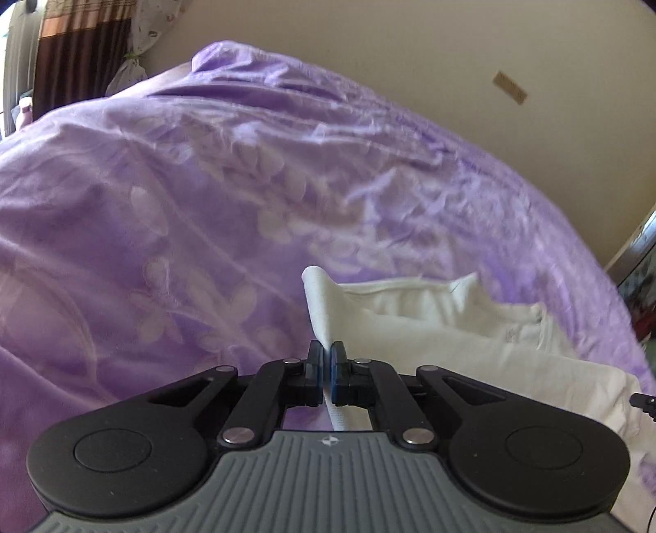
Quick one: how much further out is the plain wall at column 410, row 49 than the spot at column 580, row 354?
by 888 mm
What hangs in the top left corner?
A curtain
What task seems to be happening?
Handling or folding a garment
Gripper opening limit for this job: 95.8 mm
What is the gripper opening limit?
The gripper opening limit is 95.8 mm.
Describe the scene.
A black and grey gripper is close to a white garment lying on purple floral bedding. Behind the bed is a plain beige wall with a small rectangular plate on it, and a brown striped curtain hangs at the upper left.
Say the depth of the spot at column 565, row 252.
It's 649 mm away.
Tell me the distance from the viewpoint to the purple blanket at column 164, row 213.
Its depth is about 184 mm.
